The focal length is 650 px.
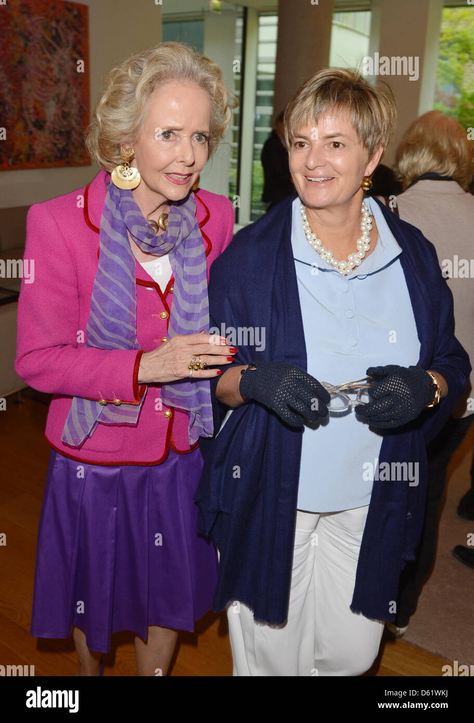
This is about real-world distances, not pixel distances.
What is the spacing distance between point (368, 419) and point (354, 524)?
0.37m

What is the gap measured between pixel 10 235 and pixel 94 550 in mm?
4380

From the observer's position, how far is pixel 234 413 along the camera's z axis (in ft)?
5.74

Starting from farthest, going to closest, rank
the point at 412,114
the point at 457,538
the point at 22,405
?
1. the point at 412,114
2. the point at 22,405
3. the point at 457,538

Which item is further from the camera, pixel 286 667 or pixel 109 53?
pixel 109 53

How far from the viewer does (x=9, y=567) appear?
2.87 m

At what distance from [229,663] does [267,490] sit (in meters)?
1.05

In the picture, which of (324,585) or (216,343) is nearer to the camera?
(216,343)

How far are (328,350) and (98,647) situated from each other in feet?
3.57

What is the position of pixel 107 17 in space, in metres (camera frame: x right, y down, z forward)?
(-1.25, -3.33, 6.28)

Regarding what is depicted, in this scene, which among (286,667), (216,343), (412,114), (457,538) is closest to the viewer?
(216,343)

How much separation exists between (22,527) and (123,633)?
0.89 m

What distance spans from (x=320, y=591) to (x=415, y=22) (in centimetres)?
794

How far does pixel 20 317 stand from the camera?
1652 mm

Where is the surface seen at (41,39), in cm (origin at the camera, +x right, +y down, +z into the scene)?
(-171, -281, 568)

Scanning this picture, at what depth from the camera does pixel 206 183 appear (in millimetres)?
10453

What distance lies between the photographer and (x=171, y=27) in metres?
10.2

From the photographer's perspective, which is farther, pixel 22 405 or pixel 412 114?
pixel 412 114

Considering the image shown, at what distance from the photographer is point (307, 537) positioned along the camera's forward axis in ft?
5.91

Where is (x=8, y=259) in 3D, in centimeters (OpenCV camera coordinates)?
(-189, -84, 539)

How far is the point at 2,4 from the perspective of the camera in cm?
522

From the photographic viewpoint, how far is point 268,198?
20.0 ft
